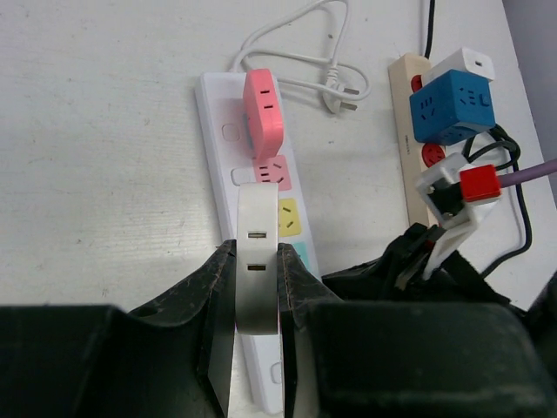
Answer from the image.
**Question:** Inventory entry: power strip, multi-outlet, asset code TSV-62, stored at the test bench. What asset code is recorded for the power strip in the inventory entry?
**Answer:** TSV-62

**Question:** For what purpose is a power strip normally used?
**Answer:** A power strip is normally used to supply electricity to several devices from a single outlet.

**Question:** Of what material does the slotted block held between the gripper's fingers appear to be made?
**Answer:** White plastic

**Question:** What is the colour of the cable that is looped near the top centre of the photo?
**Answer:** The looped cable is white.

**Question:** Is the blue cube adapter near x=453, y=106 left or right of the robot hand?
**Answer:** right

